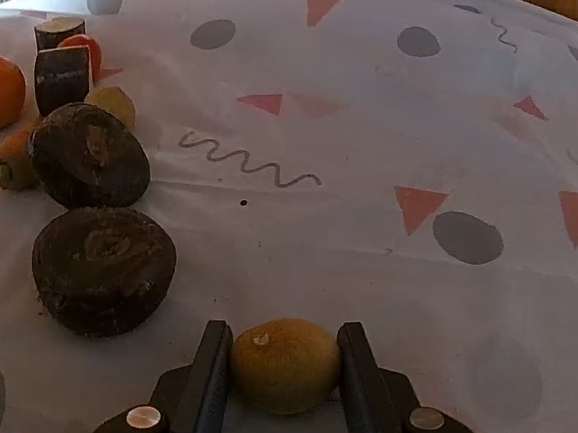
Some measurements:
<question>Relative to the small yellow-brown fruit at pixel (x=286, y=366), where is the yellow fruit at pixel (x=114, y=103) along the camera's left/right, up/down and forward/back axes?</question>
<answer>7.5 centimetres to the left, then 8.5 centimetres up, then 7.7 centimetres forward</answer>
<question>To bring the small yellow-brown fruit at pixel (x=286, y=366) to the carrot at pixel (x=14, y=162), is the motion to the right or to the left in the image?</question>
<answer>left</answer>
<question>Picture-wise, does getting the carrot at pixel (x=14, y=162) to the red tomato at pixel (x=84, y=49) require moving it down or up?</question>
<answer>up</answer>
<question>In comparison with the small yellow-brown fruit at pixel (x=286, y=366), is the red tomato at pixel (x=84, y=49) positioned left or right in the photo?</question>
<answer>left</answer>
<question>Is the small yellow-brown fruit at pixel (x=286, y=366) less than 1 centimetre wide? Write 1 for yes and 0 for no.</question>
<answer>0</answer>
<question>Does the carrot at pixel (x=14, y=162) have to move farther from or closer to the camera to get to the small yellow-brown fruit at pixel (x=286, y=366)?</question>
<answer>closer</answer>
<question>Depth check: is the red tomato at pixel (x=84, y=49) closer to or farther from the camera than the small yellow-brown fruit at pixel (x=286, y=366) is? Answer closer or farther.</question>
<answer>farther</answer>
